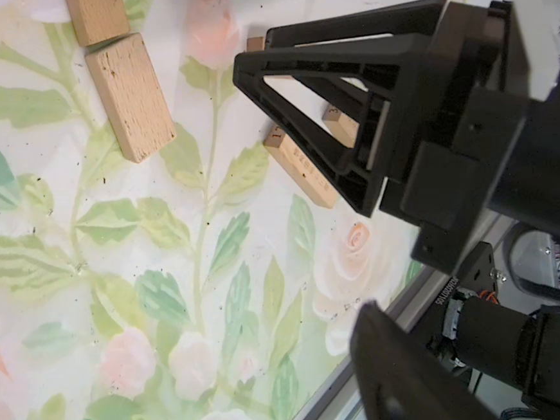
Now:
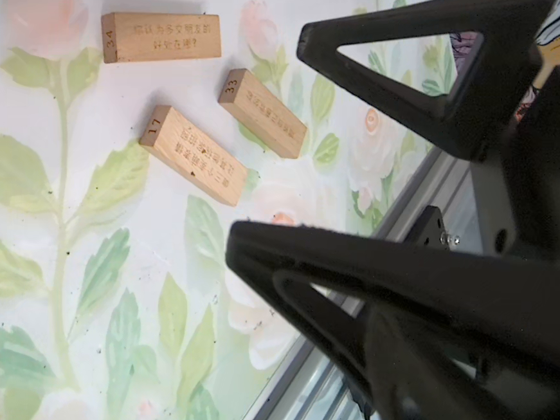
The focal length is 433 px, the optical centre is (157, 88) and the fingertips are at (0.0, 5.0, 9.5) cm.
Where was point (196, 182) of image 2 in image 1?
[302, 183]
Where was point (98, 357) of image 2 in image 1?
[219, 313]
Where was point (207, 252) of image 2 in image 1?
[303, 244]
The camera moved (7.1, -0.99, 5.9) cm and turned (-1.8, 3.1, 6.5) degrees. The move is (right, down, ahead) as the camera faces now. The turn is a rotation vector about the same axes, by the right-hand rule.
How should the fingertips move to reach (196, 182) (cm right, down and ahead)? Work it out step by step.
Match in image 1: (302, 183)
Lens distortion: small
Corrected for the turn = (302, 183) rotated by (1.8, -3.1, -6.5) degrees = (284, 152)
Shift in x = 284 - 196 = 88 px
Pixels from centre = 284 - 157 = 127 px
Depth = (focal length * move right - pixels from centre * move ahead) / shift = (433 * 7.1 - 127 * 5.9) / 88 = (3074.3 - 749.3) / 88 = 2325 / 88 = 26.4 cm
Right of the camera: about 2.3 cm
Down from the camera: about 5.4 cm
Offset = (right, down, depth) - fingertips = (2.3, 5.4, 26.4) - (0.0, 5.0, 9.5) = (2.3, 0.4, 16.9) cm
Would the fingertips close on that exact spot? no
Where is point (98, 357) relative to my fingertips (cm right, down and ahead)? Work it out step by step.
Match in image 1: (219, 313)
Lens distortion: small
Corrected for the turn = (219, 313) rotated by (1.8, -3.1, -6.5) degrees = (218, 287)
Shift in x = 218 - 98 = 120 px
Pixels from centre = 218 - 157 = 61 px
Depth = (focal length * move right - pixels from centre * move ahead) / shift = (433 * 7.1 - 61 * 5.9) / 120 = (3074.3 - 359.9) / 120 = 2714.4 / 120 = 22.6 cm
Right of the camera: about -3.1 cm
Down from the camera: about 13.2 cm
Offset = (right, down, depth) - fingertips = (-3.1, 13.2, 22.6) - (0.0, 5.0, 9.5) = (-3.1, 8.2, 13.1) cm
Would the fingertips close on that exact spot? no
